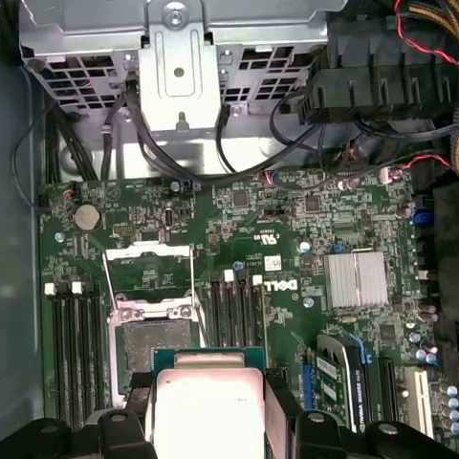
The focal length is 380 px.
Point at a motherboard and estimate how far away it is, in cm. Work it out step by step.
Location: (298, 270)
Endpoints: (42, 290), (433, 312)
Span in the image = √((433 - 42)² + (312 - 290)²) = 392 px
True span ≈ 29.9 cm
Distance from the camera = focal length · true span / span in the image = 380 · 29.9 / 392 = 29.0 cm
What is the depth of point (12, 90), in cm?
27.3
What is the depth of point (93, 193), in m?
0.306
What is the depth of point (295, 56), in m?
0.253
